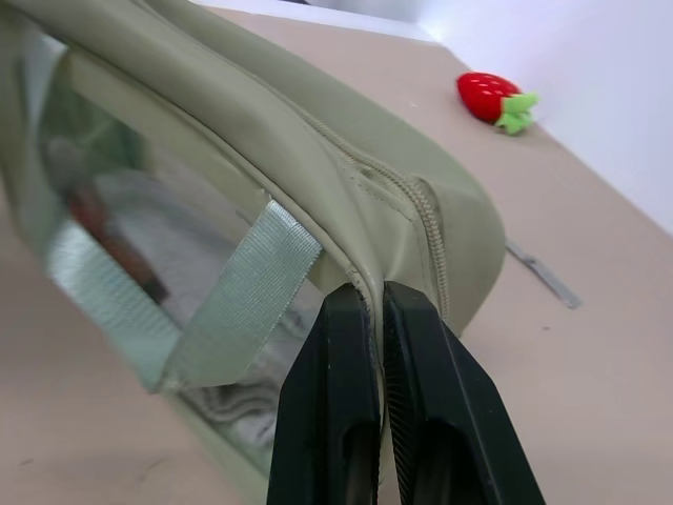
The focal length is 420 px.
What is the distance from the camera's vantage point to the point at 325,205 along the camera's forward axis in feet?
0.330

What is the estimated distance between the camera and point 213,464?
0.188 metres

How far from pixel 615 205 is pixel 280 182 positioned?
1.772ft

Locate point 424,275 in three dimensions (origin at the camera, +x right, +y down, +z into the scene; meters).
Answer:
(0.024, 0.006, 0.108)

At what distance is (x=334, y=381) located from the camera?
0.065 meters

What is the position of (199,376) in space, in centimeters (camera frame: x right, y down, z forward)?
(-3.9, 3.6, 12.1)

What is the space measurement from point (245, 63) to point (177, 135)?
38 mm

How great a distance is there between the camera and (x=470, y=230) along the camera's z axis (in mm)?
124

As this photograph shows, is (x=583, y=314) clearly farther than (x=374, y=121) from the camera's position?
Yes

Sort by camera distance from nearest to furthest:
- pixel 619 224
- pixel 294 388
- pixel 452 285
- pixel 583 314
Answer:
pixel 294 388, pixel 452 285, pixel 583 314, pixel 619 224

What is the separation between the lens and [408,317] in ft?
0.254

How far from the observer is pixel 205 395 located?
193 mm

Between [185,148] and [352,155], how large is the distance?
5.1cm

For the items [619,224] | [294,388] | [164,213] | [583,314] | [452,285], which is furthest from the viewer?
[619,224]

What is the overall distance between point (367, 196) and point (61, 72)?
0.126 m

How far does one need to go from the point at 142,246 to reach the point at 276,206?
11.5 centimetres

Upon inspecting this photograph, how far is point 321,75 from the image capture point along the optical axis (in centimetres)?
14.9

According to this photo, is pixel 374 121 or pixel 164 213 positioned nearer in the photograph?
pixel 374 121

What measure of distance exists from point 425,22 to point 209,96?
0.889m

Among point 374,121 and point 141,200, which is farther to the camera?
point 141,200

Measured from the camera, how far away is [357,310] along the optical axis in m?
0.080

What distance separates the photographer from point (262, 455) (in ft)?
0.584

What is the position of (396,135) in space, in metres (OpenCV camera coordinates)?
(0.021, -0.039, 0.137)
